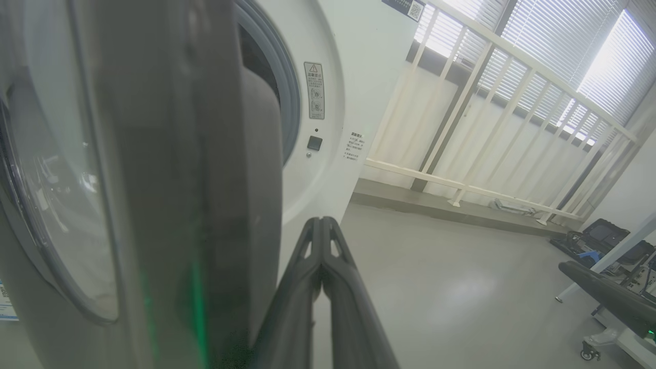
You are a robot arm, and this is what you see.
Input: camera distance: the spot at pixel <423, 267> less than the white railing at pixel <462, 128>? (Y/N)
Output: Y
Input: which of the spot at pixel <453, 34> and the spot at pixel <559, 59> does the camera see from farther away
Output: the spot at pixel <559, 59>
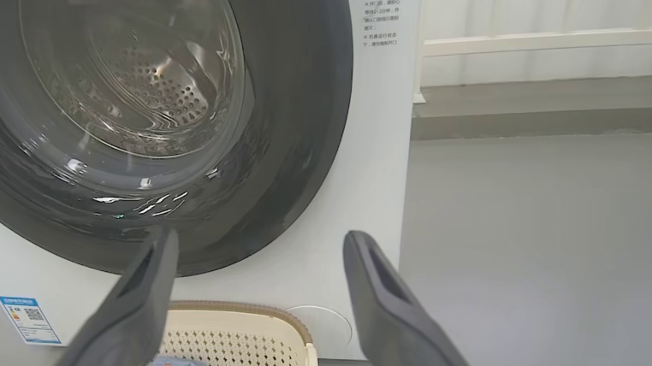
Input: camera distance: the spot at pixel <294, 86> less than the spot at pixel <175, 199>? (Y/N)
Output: Y
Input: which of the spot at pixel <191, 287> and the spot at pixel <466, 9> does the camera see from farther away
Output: the spot at pixel <466, 9>
